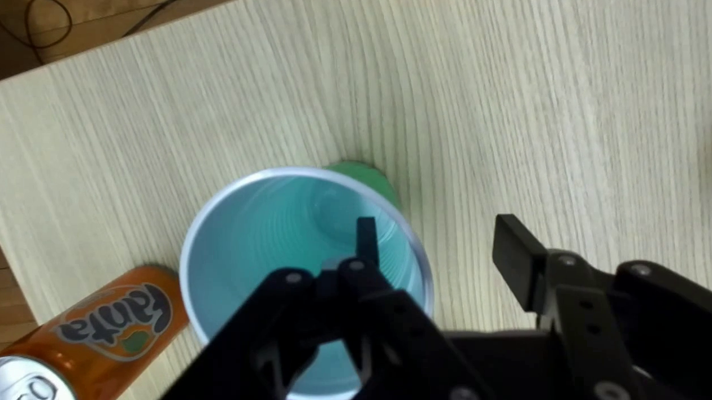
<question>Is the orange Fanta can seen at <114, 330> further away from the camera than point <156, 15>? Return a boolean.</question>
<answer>False</answer>
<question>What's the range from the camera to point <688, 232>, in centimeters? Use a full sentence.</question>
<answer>Point <688, 232> has a depth from the camera of 23.7 cm.</answer>
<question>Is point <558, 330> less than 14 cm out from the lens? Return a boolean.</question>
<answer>True</answer>
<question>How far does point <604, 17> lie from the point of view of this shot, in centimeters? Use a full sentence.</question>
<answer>In this image, the depth of point <604, 17> is roughly 21.7 cm.</answer>
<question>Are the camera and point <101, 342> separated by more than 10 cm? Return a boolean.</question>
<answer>True</answer>
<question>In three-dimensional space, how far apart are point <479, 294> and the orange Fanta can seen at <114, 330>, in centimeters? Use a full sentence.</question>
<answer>Between point <479, 294> and the orange Fanta can seen at <114, 330>, the distance is 21.5 cm.</answer>
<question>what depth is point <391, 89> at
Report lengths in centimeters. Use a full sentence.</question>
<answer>The camera is separated from point <391, 89> by 24.1 cm.</answer>
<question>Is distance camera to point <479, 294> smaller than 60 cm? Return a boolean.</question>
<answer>True</answer>
